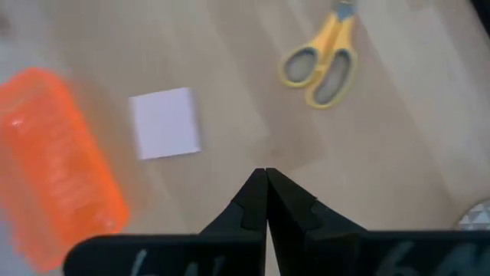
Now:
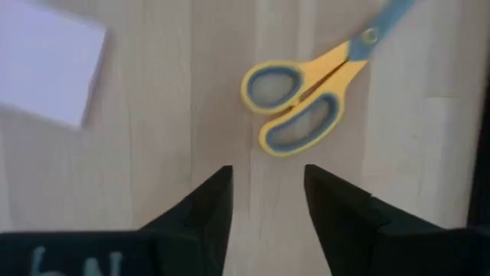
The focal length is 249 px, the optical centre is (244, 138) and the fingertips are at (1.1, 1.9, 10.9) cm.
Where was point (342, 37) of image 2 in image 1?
[328, 10]
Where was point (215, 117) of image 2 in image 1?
[274, 103]
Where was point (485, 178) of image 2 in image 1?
out of view
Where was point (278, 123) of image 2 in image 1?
[315, 86]
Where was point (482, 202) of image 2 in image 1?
out of view
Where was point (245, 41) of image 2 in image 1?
[268, 49]
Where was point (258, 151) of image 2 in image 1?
[312, 111]
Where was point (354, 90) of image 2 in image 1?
[356, 37]
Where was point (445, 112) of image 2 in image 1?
[438, 16]
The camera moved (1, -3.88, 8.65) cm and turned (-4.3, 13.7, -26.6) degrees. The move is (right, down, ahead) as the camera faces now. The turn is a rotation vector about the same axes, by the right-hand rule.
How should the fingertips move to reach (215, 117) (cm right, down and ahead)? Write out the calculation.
In image 1: (274, 103)
Lens distortion: small
With the camera's turn undone = (274, 103) rotated by (4.3, -13.7, 26.6) degrees = (233, 88)
Disparity in y = 88 - 117 = -29 px
Pixels from centre = 88 - 138 = -50 px
Depth = (focal length × move down - pixels from centre × move ahead) / disparity = (249 × (-3.88) - (-50) × 8.65) / (-29) = (-966.12 - (-432.5)) / (-29) = -533.62 / (-29) = 18.4 cm
Right of the camera = (x - centre x) × depth / focal length = (215 - 244) × 18.4 / 249 = -2.1 cm
Down from the camera = (y - centre y) × depth / focal length = (117 - 138) × 18.4 / 249 = -1.6 cm
From the fingertips = (right, down, depth) - fingertips = (-2.1, -1.6, 18.4) - (1.1, 1.9, 10.9) = (-3.2, -3.5, 7.5) cm
Would closing now pinch that exact spot? no
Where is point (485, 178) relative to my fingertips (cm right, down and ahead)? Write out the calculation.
In image 1: out of view, so can't triangulate
Depth by eye ≈ 20.2 cm
Right of the camera ≈ 19.9 cm
Down from the camera ≈ 3.3 cm
From the fingertips = (right, down, depth) - fingertips = (19.9, 3.3, 20.2) - (1.1, 1.9, 10.9) = (18.8, 1.4, 9.3) cm
Would closing now pinch that exact spot? no
